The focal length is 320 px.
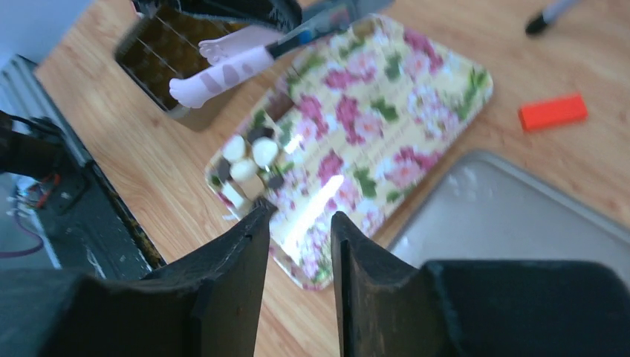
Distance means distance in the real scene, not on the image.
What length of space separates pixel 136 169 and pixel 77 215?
122 millimetres

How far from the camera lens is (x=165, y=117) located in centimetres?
47.9

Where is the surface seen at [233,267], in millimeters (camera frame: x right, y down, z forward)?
(-22, 25, 89)

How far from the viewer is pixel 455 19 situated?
365 mm

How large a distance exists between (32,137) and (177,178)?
0.26 metres

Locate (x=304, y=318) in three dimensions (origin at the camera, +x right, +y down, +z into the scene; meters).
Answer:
(-0.008, 0.152, 0.340)

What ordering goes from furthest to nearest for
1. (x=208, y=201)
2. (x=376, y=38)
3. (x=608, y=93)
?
(x=208, y=201) > (x=376, y=38) > (x=608, y=93)

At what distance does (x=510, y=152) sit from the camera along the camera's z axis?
12.34 inches

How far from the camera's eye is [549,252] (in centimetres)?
28.2

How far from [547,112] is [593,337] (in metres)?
0.34

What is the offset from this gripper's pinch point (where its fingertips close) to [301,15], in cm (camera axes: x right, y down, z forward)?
(-0.1, -13.1, 7.4)

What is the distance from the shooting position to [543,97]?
1.034 feet

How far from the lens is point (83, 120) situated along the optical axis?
0.54m

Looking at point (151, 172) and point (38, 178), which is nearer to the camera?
point (151, 172)

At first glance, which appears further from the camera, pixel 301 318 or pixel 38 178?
pixel 38 178

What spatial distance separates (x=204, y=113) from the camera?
16.69 inches

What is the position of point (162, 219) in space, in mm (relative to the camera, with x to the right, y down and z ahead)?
(-205, 59, 434)

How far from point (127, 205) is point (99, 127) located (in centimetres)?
16.0

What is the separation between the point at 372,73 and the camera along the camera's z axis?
1.242 ft

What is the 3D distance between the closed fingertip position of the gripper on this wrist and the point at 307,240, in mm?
214

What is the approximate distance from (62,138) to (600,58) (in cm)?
74.1

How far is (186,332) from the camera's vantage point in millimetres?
59

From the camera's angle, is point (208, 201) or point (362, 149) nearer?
point (362, 149)

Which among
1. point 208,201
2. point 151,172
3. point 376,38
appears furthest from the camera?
point 151,172

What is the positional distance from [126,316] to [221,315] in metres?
0.04

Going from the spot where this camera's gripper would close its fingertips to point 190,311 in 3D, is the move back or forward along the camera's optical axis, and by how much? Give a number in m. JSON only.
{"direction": "back", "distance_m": 0.090}

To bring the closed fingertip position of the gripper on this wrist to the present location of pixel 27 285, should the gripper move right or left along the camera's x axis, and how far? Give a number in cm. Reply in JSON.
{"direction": "left", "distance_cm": 2.4}
